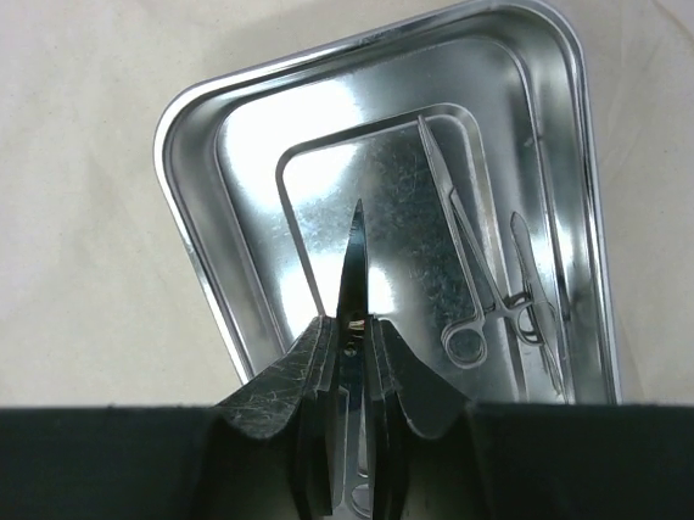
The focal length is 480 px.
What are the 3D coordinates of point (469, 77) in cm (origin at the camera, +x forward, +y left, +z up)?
(20.5, -5.3, 7.9)

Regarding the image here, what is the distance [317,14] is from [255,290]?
128mm

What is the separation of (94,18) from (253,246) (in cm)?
11.9

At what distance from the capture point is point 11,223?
9.31 inches

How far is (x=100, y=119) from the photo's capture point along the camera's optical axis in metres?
0.22

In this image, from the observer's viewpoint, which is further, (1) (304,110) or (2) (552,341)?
(2) (552,341)

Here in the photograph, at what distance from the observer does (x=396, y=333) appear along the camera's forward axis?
123 mm

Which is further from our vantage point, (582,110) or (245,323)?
(245,323)

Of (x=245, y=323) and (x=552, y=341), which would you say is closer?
(x=245, y=323)

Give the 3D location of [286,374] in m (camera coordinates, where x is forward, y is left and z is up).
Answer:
(0.094, 0.012, -0.022)

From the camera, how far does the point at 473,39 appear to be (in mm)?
200

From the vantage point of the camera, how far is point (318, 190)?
0.735 ft

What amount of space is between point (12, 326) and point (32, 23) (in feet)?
0.50

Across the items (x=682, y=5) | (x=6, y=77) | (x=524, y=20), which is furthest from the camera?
(x=6, y=77)

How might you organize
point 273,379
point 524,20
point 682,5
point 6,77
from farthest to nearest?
point 6,77 > point 682,5 > point 524,20 > point 273,379

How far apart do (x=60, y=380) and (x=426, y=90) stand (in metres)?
0.25

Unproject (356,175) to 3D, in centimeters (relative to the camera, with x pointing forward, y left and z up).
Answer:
(22.1, -0.4, 3.9)

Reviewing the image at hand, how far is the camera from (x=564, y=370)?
0.24 meters

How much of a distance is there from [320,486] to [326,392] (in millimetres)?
18

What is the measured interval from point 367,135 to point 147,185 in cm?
10.6

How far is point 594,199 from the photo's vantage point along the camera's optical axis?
179 millimetres

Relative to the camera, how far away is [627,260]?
0.742ft

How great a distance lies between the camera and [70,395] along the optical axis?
0.27 metres
